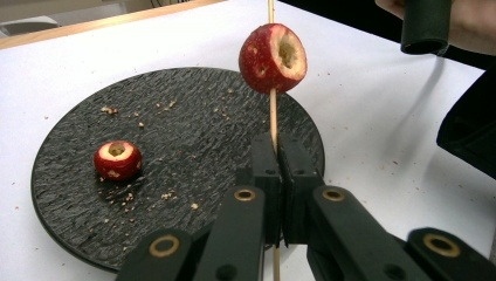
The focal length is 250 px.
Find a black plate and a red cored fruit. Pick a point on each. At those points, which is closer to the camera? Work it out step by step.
Black plate: at (201, 114), depth ≈ 23.7 cm
Red cored fruit: at (117, 155), depth ≈ 17.2 cm
Depths: 17.2 < 23.7
Closer to the camera: red cored fruit
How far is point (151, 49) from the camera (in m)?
0.341
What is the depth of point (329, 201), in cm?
6.8
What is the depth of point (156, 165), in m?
0.191
